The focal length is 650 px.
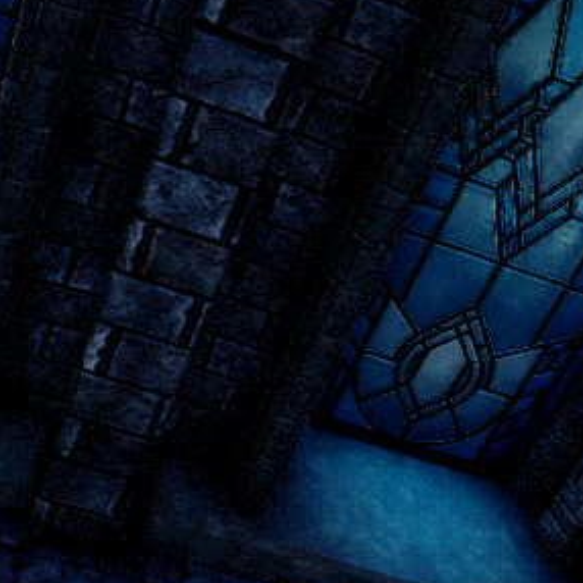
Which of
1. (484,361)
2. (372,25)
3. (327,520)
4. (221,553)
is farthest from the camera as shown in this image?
(484,361)

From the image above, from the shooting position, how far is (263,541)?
2792mm

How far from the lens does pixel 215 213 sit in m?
2.47

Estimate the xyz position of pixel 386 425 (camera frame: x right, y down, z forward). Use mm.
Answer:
(461, 681, 3577)

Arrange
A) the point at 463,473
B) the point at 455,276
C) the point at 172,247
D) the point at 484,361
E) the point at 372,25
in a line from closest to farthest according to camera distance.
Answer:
the point at 372,25, the point at 172,247, the point at 455,276, the point at 484,361, the point at 463,473

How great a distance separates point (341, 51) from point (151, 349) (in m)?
1.38

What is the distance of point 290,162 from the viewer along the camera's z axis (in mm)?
2495

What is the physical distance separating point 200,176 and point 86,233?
526mm

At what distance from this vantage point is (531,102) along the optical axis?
294 centimetres

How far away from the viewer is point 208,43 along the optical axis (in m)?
2.20

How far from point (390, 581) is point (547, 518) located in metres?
1.03

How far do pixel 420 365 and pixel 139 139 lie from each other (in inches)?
73.3

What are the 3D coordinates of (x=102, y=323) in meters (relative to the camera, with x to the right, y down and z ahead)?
(-0.78, 0.13, 2.60)

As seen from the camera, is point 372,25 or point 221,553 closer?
point 372,25

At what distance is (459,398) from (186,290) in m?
1.68

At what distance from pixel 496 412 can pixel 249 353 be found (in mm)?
1494

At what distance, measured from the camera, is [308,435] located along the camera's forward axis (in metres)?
3.46

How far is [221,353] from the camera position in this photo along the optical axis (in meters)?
2.81

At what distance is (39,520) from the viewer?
299 cm

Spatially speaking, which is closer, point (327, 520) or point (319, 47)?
point (319, 47)

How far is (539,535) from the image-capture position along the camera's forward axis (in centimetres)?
357

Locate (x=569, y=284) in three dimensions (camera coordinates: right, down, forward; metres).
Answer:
(1.29, -0.05, 3.35)

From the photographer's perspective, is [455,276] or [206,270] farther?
[455,276]
